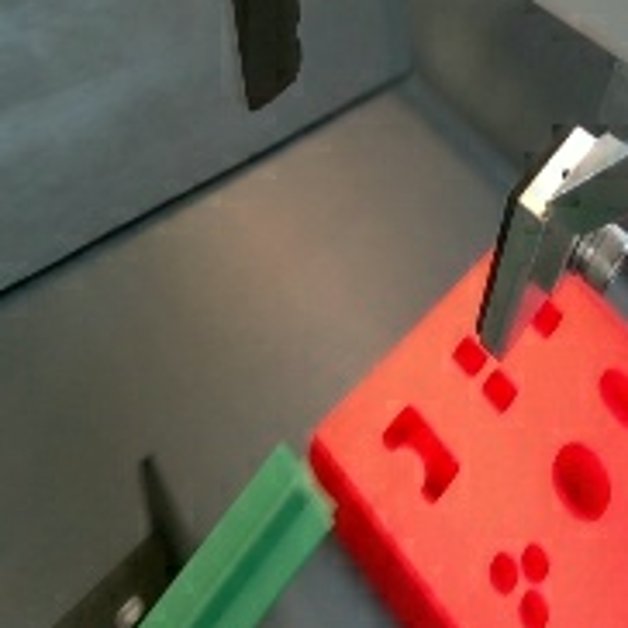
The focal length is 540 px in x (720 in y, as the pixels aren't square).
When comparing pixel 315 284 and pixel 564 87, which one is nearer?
pixel 315 284

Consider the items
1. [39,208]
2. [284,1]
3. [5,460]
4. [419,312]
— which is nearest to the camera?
[284,1]

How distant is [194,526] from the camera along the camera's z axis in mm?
323

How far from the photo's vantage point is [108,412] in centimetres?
34.7

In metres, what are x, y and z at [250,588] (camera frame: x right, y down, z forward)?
(-0.026, 0.083, 0.222)

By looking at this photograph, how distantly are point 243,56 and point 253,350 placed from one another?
0.246 metres

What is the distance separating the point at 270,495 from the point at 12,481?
0.181 meters

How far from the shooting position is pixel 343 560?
0.326m

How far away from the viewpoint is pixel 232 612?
0.223m

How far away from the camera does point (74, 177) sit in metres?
0.390

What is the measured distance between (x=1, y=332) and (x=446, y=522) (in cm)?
29.3

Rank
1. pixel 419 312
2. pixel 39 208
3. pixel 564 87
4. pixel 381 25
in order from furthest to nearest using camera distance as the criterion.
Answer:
1. pixel 381 25
2. pixel 564 87
3. pixel 419 312
4. pixel 39 208

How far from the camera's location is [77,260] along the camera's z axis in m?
0.396

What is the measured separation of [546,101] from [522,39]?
0.164 ft

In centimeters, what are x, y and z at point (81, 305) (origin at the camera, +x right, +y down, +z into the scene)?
(-15.9, -0.5, 37.9)

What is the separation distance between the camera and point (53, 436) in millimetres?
334

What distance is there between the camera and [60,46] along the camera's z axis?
0.383m

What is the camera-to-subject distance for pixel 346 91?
52.8 centimetres

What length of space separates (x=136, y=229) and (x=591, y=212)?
0.373 m

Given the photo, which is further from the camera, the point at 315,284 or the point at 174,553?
the point at 315,284

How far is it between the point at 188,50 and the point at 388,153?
19.3cm

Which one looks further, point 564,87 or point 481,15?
point 481,15

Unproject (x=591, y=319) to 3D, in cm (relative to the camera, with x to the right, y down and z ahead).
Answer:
(20.4, 0.3, 38.2)
